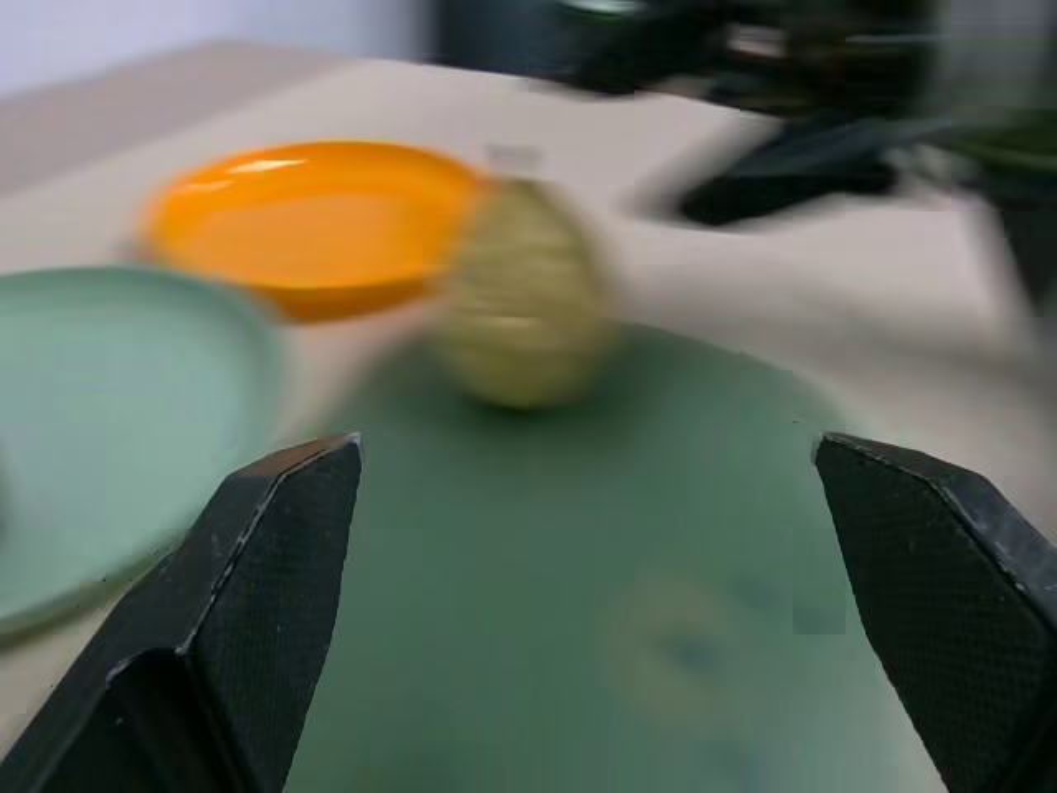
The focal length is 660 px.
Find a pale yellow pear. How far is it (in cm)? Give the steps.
Position in the image: (526, 329)
Edges: (452, 261), (613, 342)
Span in pixels = sqrt((613 - 452)^2 + (342 - 261)^2) = 180 px
True span ≈ 6.8 cm
Distance from the camera = focal length * true span / span in pixels = 660 * 6.8 / 180 = 24.9 cm
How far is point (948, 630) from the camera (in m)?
0.070
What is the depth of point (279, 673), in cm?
6.9
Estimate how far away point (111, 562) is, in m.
0.191
